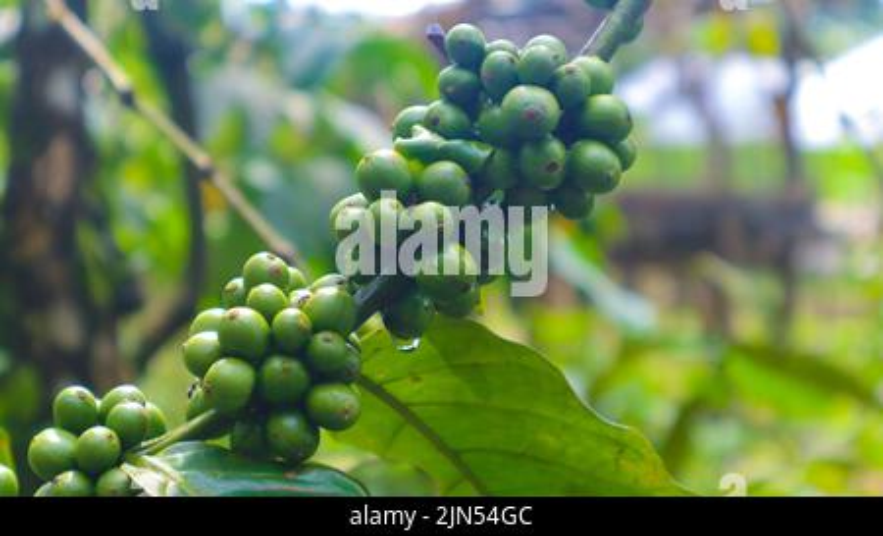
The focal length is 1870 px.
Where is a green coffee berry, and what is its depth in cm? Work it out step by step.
Location: (530, 110)
Edge pixels: (503, 99), (556, 124)
Span in the image = √((556 - 503)² + (124 - 99)²) = 59 px
True span ≈ 1.3 cm
Depth = focal length × true span / span in the image = 1870 × 1.3 / 59 = 41.2 cm
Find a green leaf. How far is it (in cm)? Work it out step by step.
Location: (495, 421)
Edge pixels: (365, 377), (683, 491)
Span in the image = √((683 - 365)² + (491 - 377)²) = 338 px
True span ≈ 8.6 cm
Depth = focal length × true span / span in the image = 1870 × 8.6 / 338 = 47.6 cm
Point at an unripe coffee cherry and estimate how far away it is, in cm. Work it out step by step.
Location: (383, 173)
Edge pixels: (356, 175), (409, 173)
Span in the image = √((409 - 356)² + (175 - 173)²) = 53 px
True span ≈ 1.2 cm
Depth = focal length × true span / span in the image = 1870 × 1.2 / 53 = 42.3 cm
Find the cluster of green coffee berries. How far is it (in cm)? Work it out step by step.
Location: (489, 158)
Edge pixels: (356, 279), (599, 59)
Span in the image = √((599 - 356)² + (279 - 59)²) = 328 px
True span ≈ 7.3 cm
Depth = focal length × true span / span in the image = 1870 × 7.3 / 328 = 41.6 cm
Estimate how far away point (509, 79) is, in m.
0.42
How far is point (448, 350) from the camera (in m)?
0.47
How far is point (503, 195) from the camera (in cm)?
42.2
